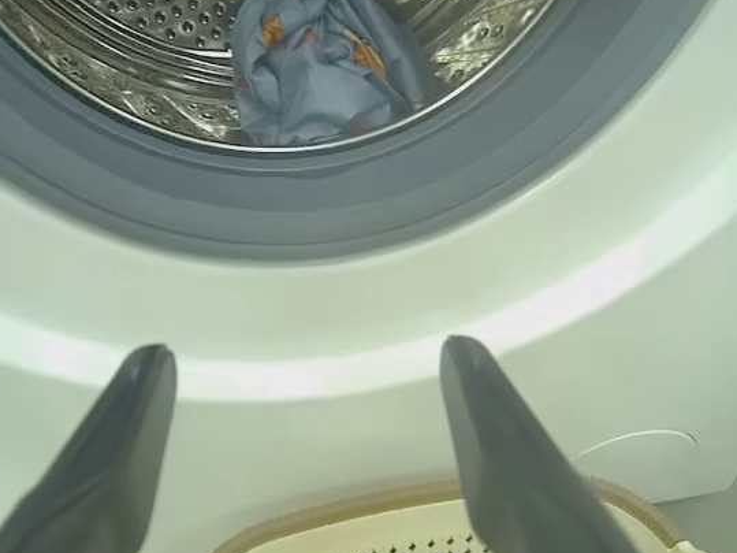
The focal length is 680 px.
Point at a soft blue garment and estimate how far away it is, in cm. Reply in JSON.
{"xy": [331, 67], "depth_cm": 35.9}
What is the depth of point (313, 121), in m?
0.359
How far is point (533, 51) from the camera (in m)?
0.294
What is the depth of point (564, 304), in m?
0.326
